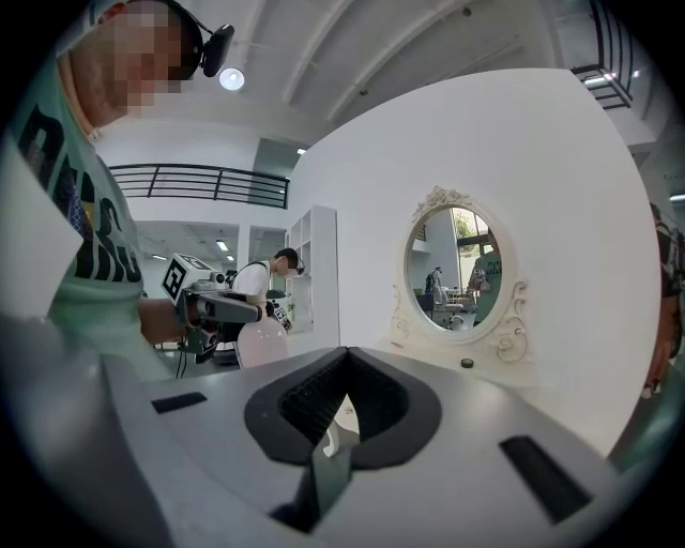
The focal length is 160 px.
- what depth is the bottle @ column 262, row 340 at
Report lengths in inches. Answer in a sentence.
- In camera coordinates, the bottle @ column 262, row 340 has a depth of 8.5 inches.
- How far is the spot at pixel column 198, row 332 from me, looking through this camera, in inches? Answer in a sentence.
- Along the camera's viewing axis, the spot at pixel column 198, row 332 is 8.0 inches out.
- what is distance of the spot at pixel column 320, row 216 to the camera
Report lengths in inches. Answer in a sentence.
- The camera sees the spot at pixel column 320, row 216 at a depth of 58.3 inches.
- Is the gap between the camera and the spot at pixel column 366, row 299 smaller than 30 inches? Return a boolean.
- false
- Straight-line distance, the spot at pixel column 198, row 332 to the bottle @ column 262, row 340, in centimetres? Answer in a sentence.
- The real-world distance between the spot at pixel column 198, row 332 and the bottle @ column 262, row 340 is approximately 11.8 centimetres.
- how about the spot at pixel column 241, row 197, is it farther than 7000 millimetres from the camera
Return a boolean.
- false
